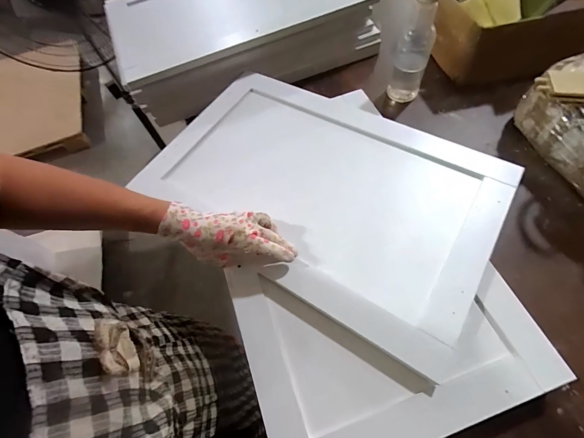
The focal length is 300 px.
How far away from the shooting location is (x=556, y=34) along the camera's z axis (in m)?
0.54

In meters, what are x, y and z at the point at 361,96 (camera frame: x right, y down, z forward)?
(0.136, -0.238, 0.583)

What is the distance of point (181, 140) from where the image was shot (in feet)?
1.81

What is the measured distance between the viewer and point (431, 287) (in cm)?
39.0

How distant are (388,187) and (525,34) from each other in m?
0.39

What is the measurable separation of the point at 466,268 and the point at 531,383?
0.459ft

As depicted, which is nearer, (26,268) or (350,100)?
(26,268)

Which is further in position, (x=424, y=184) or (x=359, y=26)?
(x=359, y=26)

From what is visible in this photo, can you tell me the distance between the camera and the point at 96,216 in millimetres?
353

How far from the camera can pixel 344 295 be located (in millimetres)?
400

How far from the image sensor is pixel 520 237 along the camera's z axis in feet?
1.52

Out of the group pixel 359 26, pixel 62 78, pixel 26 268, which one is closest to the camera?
pixel 26 268

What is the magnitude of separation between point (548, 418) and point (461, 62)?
582mm

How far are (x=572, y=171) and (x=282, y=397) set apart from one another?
557 mm

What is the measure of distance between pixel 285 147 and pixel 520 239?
0.41 m

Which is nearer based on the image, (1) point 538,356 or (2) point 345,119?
(1) point 538,356

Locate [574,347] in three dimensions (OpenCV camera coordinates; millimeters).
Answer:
(371, 169, 391)

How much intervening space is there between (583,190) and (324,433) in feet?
1.74

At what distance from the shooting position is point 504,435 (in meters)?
0.36

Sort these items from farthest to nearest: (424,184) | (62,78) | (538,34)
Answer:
(62,78) > (538,34) > (424,184)

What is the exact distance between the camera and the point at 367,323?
384mm

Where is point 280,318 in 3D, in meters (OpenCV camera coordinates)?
(-0.016, 0.136, 0.408)

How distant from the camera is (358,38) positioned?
0.67 meters
